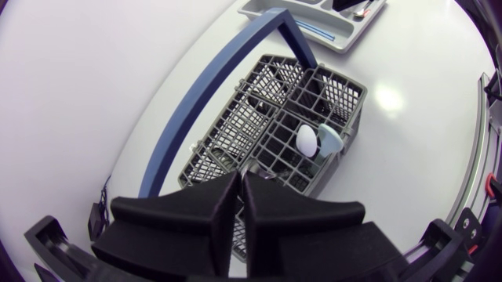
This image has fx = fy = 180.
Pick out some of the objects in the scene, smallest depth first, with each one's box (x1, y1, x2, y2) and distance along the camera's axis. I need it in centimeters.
1. light blue plastic spoon: [315, 124, 344, 165]; 13.7 cm
2. white plastic spoon: [296, 125, 317, 157]; 15.0 cm
3. metal spoon: [353, 0, 373, 18]; 29.1 cm
4. gray cutlery tray: [238, 0, 386, 53]; 34.7 cm

